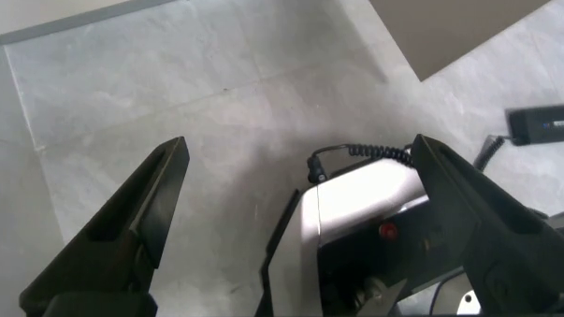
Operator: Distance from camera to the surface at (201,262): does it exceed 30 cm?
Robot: Yes
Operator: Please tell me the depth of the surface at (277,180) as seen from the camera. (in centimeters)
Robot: 72.2 cm
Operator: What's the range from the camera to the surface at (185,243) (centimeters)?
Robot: 67.6 cm
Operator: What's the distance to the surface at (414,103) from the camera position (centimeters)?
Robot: 79.0 cm
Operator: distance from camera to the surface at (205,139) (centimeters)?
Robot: 70.6 cm
